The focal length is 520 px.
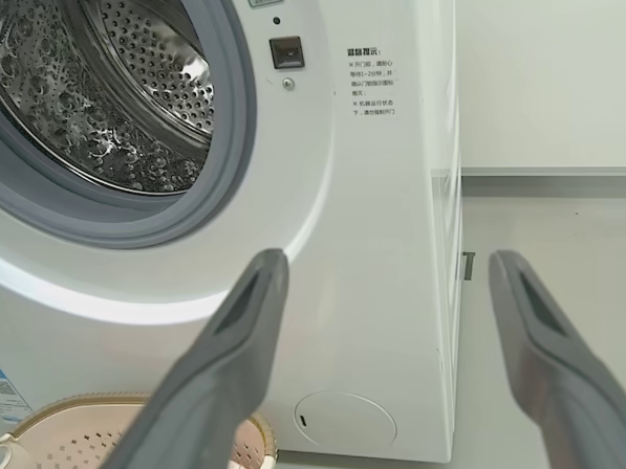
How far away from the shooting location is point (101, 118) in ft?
2.60

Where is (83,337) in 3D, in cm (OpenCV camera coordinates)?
(-23.5, 10.6, 55.2)

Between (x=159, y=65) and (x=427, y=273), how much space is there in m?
0.59

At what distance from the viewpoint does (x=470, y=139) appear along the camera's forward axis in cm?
96.1

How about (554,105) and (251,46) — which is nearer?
(251,46)

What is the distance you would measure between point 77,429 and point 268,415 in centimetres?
20.2

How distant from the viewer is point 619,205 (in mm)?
962

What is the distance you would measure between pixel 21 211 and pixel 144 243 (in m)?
0.12

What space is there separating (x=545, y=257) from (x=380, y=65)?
655mm

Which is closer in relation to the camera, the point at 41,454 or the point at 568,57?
the point at 41,454

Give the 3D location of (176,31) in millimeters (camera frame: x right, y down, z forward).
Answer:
(-194, -292, 774)

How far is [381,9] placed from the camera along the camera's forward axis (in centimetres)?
31.2

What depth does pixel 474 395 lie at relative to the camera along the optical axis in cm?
64.0

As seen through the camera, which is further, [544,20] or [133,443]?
[544,20]

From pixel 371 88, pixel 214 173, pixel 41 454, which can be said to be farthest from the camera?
pixel 41 454

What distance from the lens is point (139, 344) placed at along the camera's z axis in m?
0.54

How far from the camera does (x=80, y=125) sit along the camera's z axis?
74.1 cm

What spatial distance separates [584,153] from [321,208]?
732mm

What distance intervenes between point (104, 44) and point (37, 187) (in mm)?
404

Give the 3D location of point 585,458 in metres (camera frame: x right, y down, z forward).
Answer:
(0.037, 0.031, 0.066)

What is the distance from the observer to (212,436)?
0.07 m

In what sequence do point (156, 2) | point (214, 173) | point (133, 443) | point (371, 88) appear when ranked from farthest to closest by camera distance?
point (156, 2) → point (214, 173) → point (371, 88) → point (133, 443)

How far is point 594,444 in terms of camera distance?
0.218 ft
